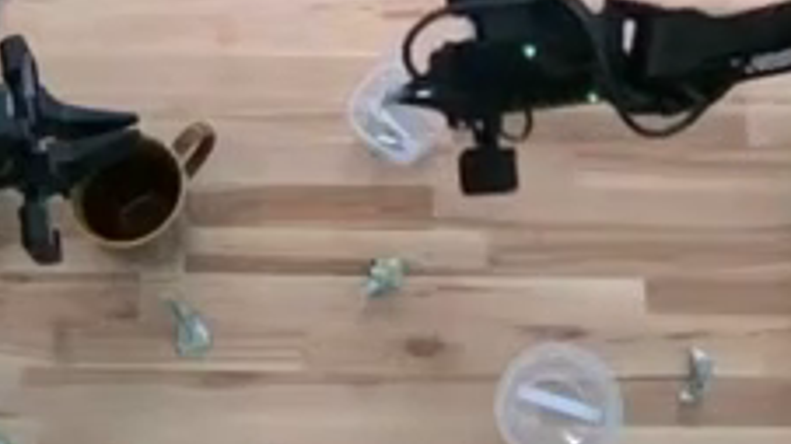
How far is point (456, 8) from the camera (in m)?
0.944
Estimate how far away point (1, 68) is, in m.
0.883
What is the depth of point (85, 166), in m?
0.889
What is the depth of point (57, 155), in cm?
85.8
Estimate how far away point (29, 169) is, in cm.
85.4
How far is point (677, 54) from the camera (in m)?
0.820
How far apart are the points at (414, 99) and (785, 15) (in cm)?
33.8
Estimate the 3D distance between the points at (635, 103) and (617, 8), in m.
0.080
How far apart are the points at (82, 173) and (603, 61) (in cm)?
41.9
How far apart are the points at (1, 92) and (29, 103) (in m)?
0.071
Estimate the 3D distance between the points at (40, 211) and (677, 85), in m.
0.481
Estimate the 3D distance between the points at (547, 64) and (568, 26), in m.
0.038
